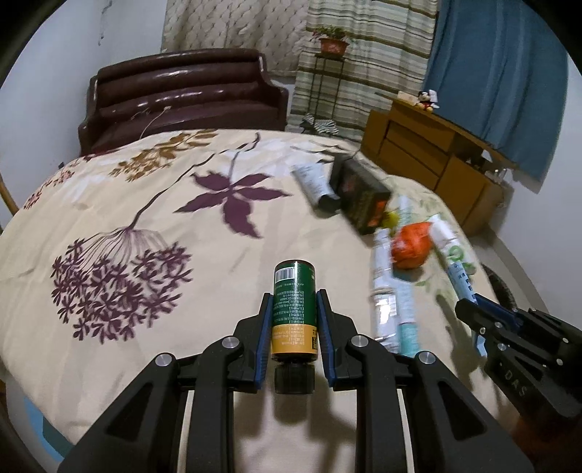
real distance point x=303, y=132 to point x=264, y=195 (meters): 2.374
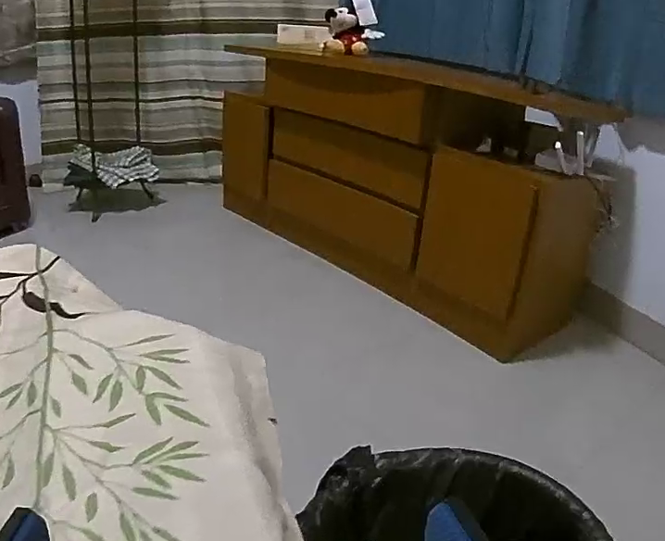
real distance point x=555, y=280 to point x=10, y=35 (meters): 2.478
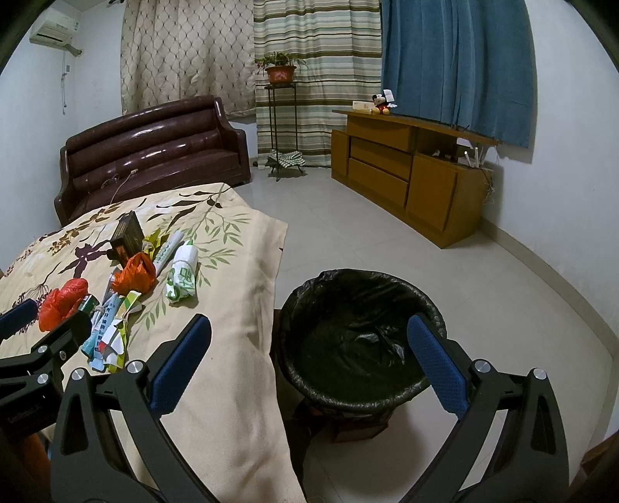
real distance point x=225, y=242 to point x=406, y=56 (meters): 2.197
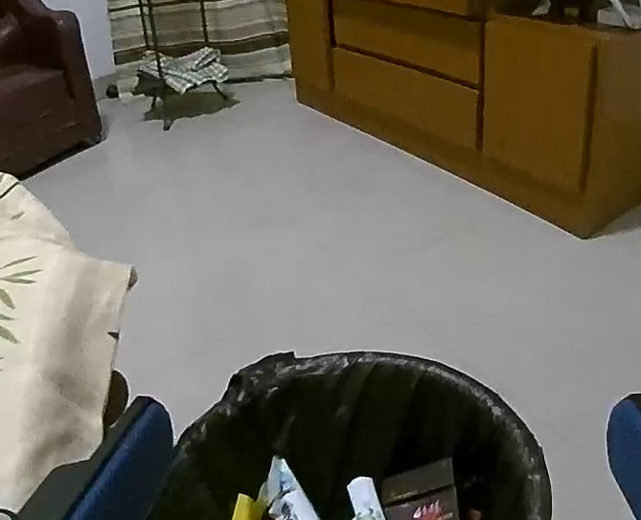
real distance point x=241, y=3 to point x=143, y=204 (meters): 1.137
